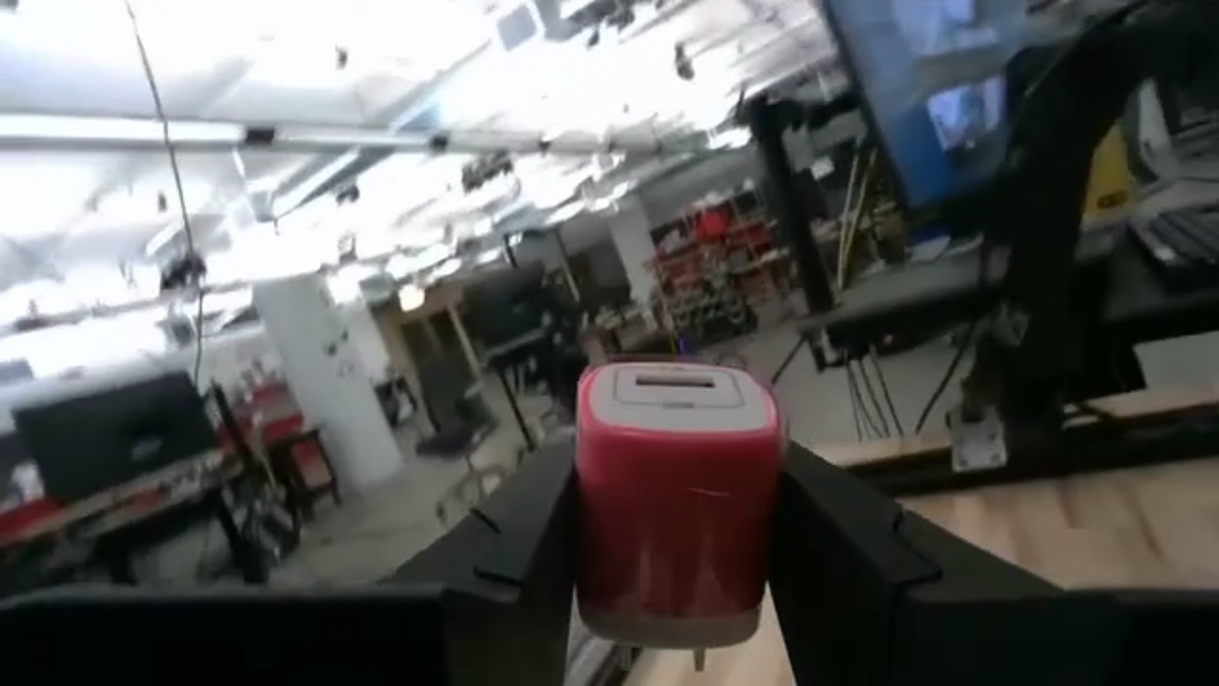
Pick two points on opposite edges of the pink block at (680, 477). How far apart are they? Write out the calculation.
Physical size ≈ 4.2 cm
Edge pixels: (680, 363), (680, 648)
Size in the image = 648 − 363 = 285 px
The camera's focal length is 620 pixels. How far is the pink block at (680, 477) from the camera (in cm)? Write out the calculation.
Depth = focal length × physical size ÷ size in the image = 620 × 4.2 ÷ 285 = 9.1 cm
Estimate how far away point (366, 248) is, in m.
4.616
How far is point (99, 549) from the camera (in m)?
2.479
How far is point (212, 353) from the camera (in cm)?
396.4
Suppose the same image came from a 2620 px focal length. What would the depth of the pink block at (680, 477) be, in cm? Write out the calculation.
Depth = focal length × physical size ÷ size in the image = 2620 × 4.2 ÷ 285 = 38.6 cm
